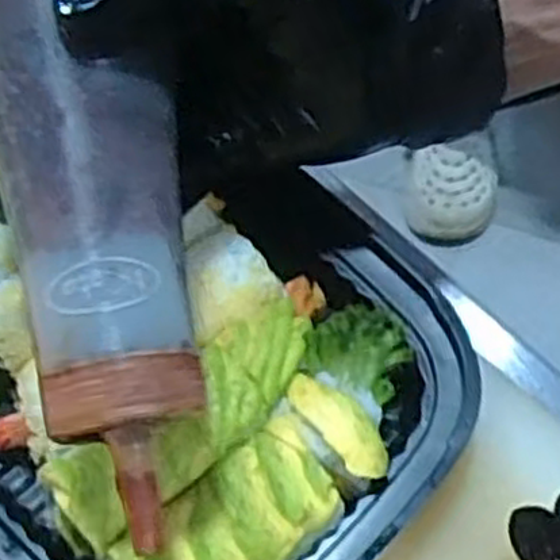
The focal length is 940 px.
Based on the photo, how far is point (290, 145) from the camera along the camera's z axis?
0.311 m

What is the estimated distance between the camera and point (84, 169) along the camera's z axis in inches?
9.43

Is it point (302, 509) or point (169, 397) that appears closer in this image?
point (169, 397)

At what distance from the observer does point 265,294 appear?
1.084ft

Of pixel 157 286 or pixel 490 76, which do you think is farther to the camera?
pixel 490 76

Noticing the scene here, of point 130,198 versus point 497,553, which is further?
point 497,553

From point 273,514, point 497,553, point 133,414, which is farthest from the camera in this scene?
point 497,553

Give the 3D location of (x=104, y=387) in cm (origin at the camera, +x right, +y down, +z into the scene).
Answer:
(-4.4, 2.7, 23.0)

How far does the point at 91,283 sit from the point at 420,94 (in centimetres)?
13.2

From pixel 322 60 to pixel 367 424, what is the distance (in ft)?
0.383

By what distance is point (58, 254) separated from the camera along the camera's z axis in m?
0.237

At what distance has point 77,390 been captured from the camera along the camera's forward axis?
0.231 metres

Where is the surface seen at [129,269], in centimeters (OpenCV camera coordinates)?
(-3.9, -0.3, 23.8)

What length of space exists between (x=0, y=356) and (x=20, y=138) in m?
0.103

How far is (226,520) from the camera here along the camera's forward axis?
287 millimetres

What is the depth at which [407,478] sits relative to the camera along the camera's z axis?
0.308 m

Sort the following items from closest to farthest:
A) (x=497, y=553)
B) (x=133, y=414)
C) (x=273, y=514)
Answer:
(x=133, y=414) < (x=273, y=514) < (x=497, y=553)

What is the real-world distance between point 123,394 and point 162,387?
1.0 centimetres

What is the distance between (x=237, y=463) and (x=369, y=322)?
66 millimetres

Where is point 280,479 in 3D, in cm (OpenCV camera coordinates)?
(0.0, 6.4, 29.7)

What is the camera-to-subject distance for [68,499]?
28.5cm

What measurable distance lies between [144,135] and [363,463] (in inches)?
4.97

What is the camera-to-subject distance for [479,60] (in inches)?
11.97
